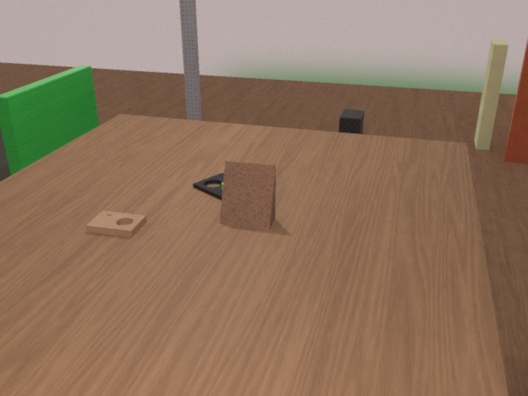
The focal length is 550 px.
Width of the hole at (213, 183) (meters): 0.043 m
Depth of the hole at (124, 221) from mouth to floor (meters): 0.011 m
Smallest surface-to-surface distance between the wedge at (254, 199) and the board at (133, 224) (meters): 0.152 m
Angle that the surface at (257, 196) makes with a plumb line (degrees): 23 degrees
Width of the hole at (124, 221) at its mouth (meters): 0.034 m
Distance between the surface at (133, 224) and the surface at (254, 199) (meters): 0.248 m
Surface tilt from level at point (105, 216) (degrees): 1 degree
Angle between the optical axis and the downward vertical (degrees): 65 degrees
